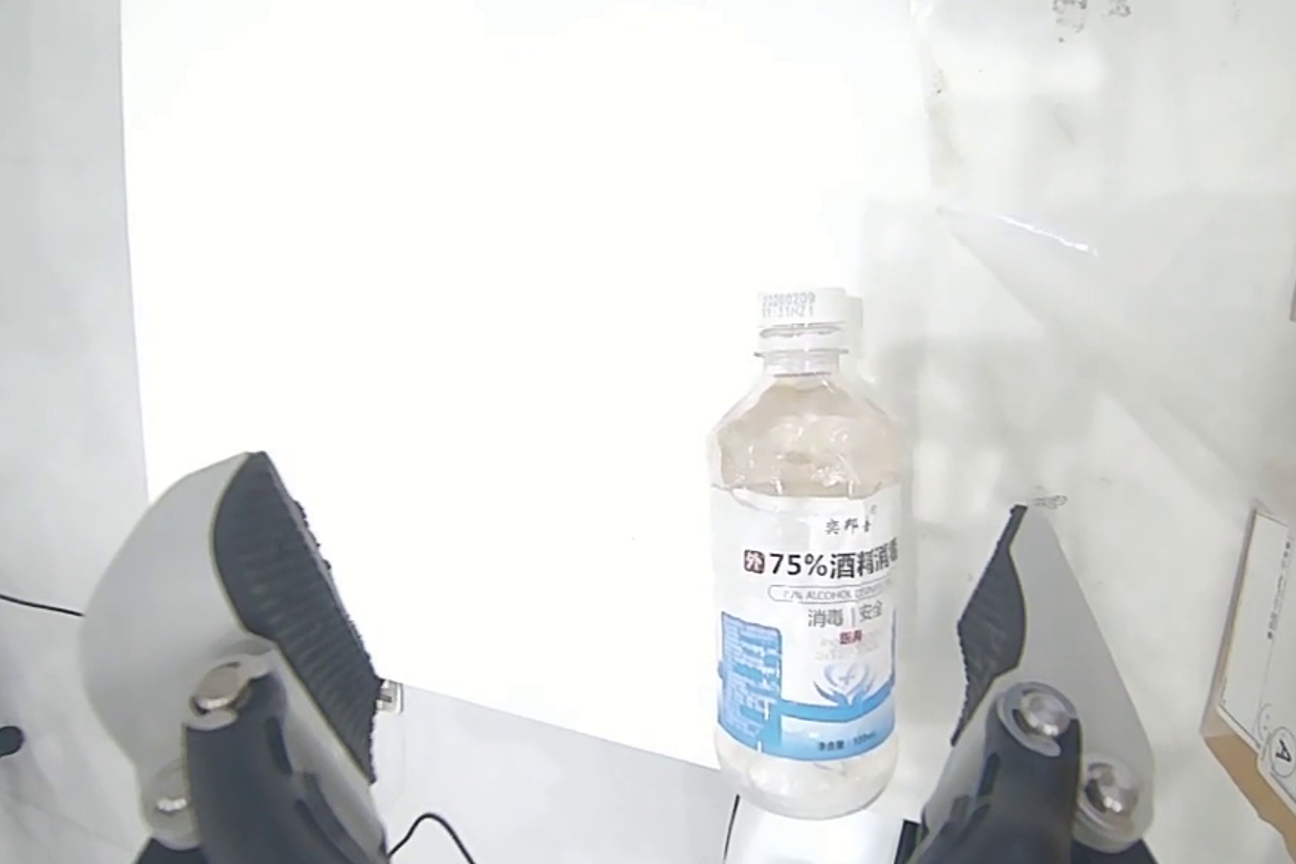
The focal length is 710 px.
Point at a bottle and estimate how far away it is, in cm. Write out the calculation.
Location: (809, 458)
Endpoints: (807, 290), (807, 817)
Size in the image = 817 - 290 = 527 px
Actual size: about 17.4 cm
Depth = focal length * actual size / size in the image = 710 * 17.4 / 527 = 23.4 cm
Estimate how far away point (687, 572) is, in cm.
30.1
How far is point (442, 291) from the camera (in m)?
0.302
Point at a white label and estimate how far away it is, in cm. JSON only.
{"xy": [801, 572], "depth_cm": 22.1}
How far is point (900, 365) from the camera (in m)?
0.258
